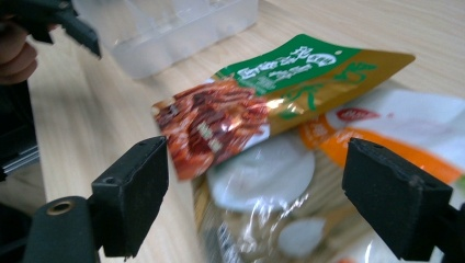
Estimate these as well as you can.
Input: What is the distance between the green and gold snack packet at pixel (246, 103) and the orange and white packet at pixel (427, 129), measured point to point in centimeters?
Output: 13.2 centimeters
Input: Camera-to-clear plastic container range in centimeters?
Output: 38.8 centimeters
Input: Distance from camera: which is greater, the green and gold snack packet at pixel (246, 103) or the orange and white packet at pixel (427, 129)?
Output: The green and gold snack packet
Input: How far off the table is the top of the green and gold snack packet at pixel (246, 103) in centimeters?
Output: 4.7 centimeters
